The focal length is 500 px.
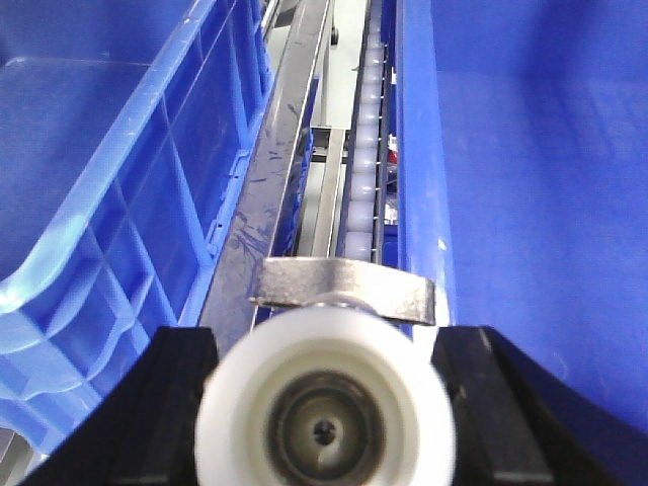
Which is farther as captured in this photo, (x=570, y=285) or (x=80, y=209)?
(x=570, y=285)

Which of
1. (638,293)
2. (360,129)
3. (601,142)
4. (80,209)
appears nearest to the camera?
(80,209)

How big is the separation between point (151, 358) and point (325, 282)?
1.58 inches

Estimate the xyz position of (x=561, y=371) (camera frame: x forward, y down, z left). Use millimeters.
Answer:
(338, 97, -159)

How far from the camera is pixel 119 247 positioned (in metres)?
0.230

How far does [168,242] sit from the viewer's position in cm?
29.6

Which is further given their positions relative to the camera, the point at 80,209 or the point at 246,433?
the point at 80,209

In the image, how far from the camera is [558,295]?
14.65 inches

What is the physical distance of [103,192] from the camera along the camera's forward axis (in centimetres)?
21.0

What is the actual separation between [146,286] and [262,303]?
0.164m

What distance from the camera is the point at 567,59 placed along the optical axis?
19.86 inches

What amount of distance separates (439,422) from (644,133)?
49.3cm

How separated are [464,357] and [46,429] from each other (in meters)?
0.225

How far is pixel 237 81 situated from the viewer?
0.406m

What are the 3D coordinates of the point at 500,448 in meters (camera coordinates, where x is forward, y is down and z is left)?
(0.074, 0.033, -0.026)

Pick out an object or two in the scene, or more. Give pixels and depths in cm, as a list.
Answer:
- blue box [527,152]: 45.4 cm

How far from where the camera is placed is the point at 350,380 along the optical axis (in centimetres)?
8.7

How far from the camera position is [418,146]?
22.3 cm
